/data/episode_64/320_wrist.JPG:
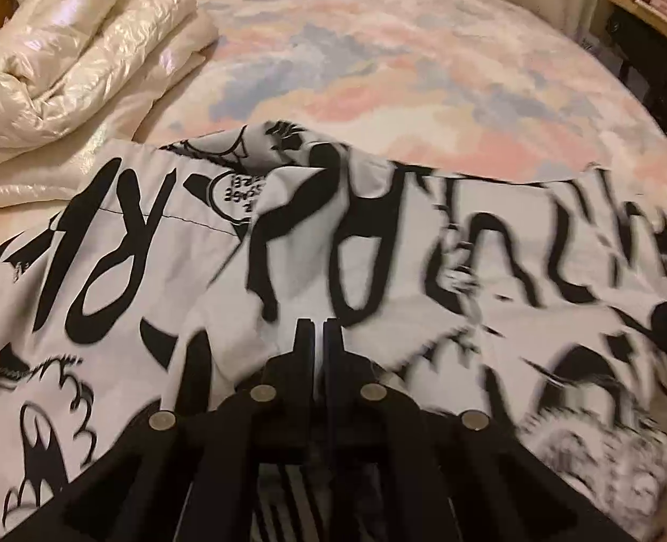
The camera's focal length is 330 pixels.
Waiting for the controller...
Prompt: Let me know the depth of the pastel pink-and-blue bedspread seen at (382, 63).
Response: 12.8in

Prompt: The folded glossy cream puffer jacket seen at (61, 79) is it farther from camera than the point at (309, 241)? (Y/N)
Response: Y

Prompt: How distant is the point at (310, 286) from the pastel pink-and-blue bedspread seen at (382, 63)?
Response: 12.4in

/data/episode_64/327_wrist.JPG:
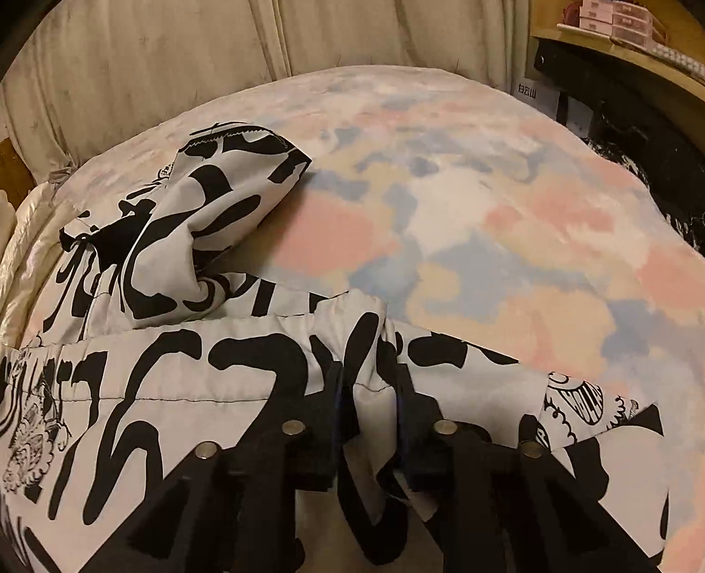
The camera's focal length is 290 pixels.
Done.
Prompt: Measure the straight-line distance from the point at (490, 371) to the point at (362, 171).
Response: 8.6in

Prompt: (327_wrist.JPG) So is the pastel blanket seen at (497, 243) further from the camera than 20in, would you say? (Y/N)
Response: N

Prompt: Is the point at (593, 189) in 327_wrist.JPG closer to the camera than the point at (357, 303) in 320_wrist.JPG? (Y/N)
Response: N

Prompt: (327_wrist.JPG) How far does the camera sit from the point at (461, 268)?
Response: 6.9in

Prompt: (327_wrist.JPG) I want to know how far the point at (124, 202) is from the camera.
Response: 9.3in

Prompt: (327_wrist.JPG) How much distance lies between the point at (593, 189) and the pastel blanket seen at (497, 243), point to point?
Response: 8.2in

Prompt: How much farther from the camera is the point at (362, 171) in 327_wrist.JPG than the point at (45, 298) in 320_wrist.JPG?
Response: 5.6in

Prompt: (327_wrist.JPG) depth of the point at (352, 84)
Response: 23.5in

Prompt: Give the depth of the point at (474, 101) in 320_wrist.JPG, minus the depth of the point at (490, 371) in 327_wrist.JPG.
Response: 7.2in

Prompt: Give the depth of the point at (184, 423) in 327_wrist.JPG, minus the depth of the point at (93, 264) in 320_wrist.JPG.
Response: -1.5in

